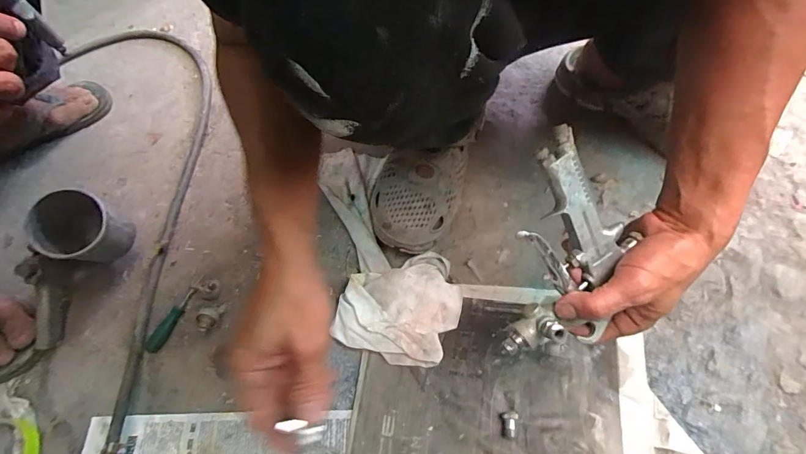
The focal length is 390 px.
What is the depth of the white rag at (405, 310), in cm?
46.5
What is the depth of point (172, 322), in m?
0.50
